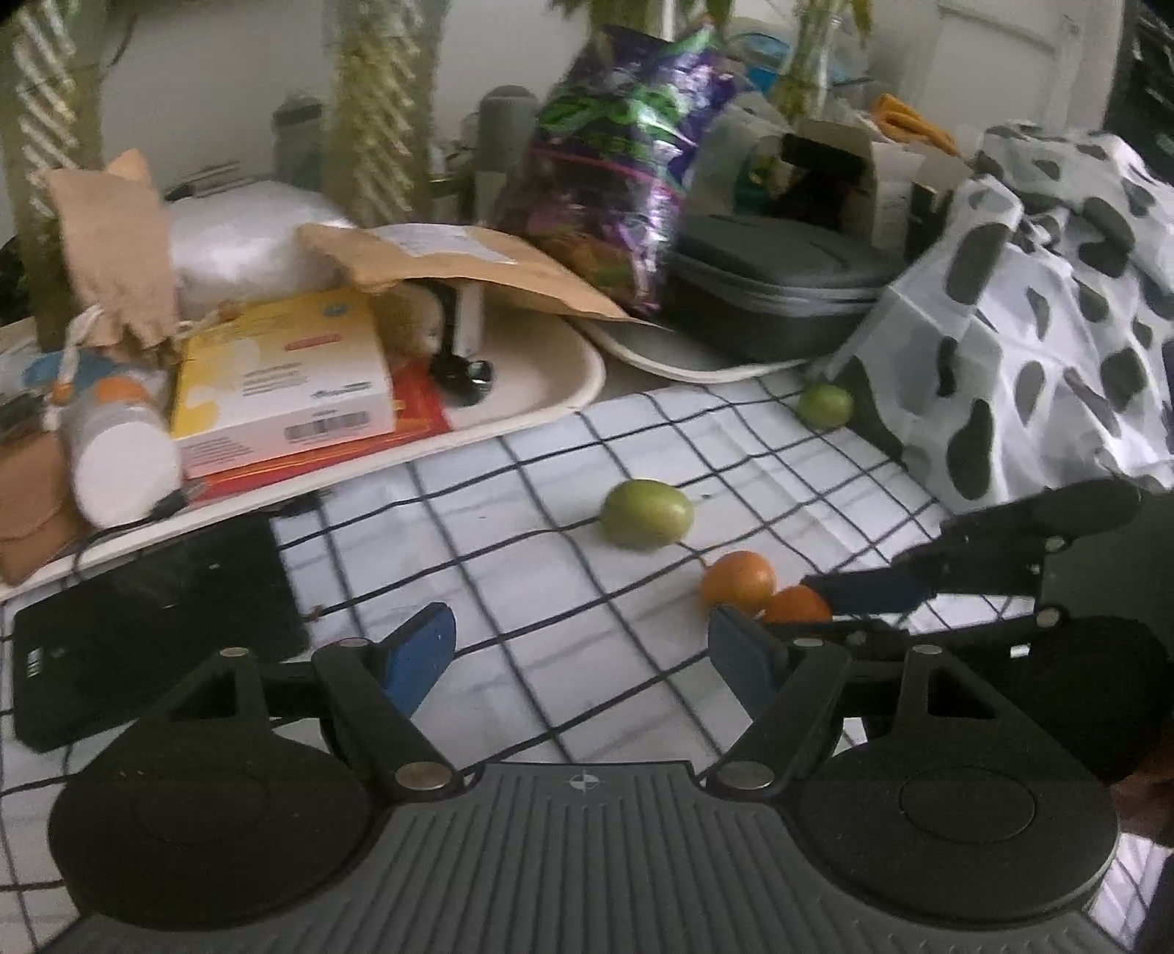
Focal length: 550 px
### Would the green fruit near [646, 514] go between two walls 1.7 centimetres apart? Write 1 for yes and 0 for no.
0

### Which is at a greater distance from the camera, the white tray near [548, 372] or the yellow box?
white tray

